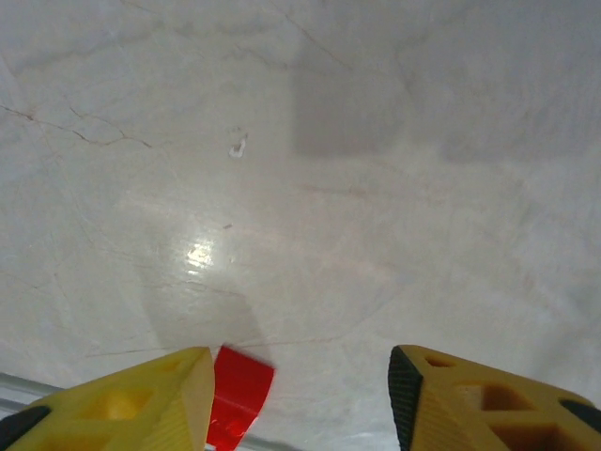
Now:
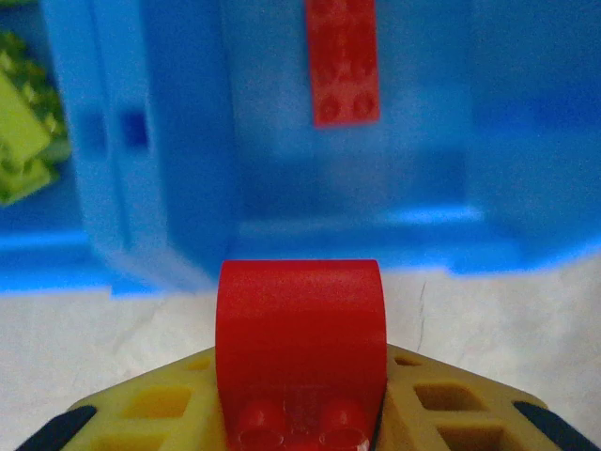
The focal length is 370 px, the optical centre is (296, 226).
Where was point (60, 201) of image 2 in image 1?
out of view
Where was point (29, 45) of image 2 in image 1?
out of view
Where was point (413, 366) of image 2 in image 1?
on the gripper
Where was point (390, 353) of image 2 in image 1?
on the gripper
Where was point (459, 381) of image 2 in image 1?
on the gripper
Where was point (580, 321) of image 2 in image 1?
out of view
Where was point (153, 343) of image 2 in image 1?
out of view
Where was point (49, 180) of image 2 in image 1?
out of view
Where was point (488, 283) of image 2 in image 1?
out of view
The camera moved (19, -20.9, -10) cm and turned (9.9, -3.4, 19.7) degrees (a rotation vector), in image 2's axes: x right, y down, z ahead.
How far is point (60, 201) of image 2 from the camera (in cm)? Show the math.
Same point in image 1: out of view, so can't triangulate
Depth ≈ 20.6 cm
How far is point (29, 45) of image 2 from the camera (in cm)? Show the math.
Same point in image 1: out of view, so can't triangulate
Depth ≈ 18.9 cm
